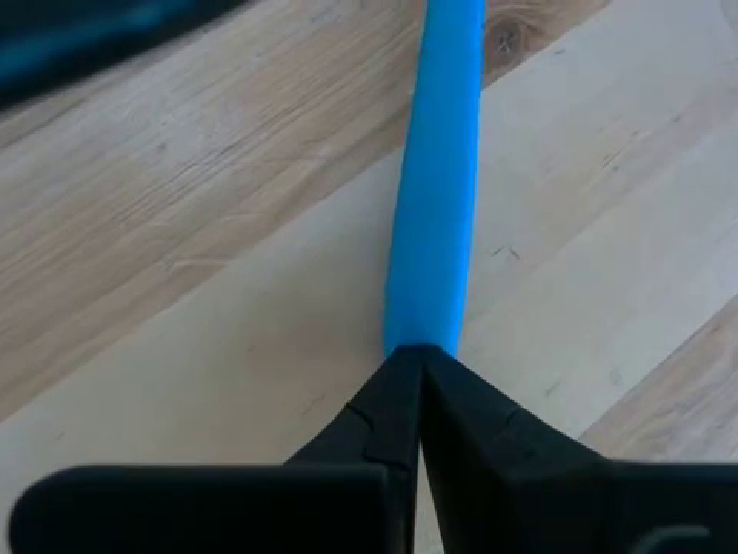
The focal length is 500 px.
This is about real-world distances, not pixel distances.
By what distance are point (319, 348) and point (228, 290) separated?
0.076 ft

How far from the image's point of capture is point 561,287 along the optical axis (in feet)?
0.398

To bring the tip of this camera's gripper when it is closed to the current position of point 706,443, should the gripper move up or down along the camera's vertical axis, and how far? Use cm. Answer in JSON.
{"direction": "down", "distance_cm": 2.5}

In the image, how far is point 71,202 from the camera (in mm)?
98

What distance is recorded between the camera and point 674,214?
0.128 m

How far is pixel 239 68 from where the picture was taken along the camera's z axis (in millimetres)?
104

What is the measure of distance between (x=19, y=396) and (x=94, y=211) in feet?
0.128

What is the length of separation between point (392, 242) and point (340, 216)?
0.013 m

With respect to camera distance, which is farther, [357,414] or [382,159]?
[382,159]

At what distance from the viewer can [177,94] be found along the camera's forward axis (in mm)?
102

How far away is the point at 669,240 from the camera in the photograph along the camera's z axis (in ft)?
0.418

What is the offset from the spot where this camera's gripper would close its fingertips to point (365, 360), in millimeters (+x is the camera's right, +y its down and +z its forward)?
(-12, -1, 2)

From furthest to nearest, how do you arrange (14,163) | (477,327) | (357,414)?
1. (477,327)
2. (14,163)
3. (357,414)

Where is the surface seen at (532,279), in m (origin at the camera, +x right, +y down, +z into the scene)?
(0.039, 0.001, 0.120)

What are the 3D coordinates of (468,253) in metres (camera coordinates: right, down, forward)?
(0.021, -0.005, 0.107)

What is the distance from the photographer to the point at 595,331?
0.406ft

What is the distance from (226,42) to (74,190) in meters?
0.043

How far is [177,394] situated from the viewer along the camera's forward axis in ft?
0.339

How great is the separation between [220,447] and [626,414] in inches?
3.94

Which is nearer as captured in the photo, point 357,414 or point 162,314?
point 357,414

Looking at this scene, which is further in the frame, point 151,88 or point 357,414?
point 151,88

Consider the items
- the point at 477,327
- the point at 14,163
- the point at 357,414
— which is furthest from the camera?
the point at 477,327

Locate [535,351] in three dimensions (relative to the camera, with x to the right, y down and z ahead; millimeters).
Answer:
(41, 18, 120)

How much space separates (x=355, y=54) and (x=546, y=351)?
8.2 centimetres

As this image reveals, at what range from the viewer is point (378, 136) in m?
0.111

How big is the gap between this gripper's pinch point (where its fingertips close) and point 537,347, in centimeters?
3.2

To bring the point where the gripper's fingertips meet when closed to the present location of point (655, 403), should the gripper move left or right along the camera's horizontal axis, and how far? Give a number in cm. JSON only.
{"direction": "right", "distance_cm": 6.4}
